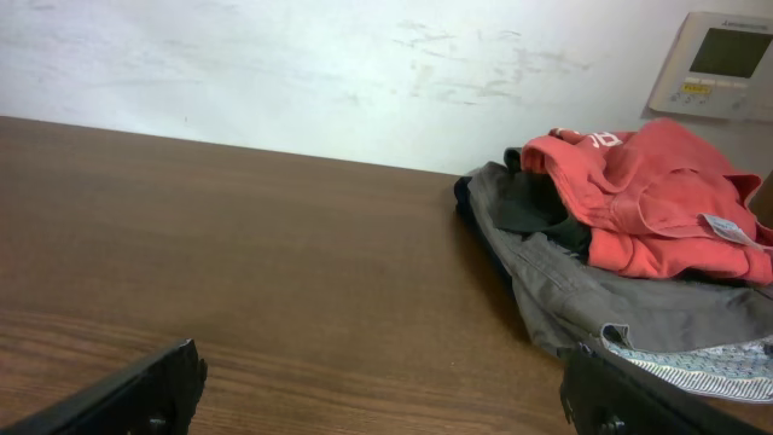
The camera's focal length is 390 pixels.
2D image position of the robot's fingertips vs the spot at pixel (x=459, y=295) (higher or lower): lower
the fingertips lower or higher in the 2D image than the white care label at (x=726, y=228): lower
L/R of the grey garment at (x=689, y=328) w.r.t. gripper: right
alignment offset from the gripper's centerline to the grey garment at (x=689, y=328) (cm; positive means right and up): [23.9, -13.5]
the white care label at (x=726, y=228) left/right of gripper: right
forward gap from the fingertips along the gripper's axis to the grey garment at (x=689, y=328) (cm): 17.0
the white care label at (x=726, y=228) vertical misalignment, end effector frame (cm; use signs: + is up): -7.0
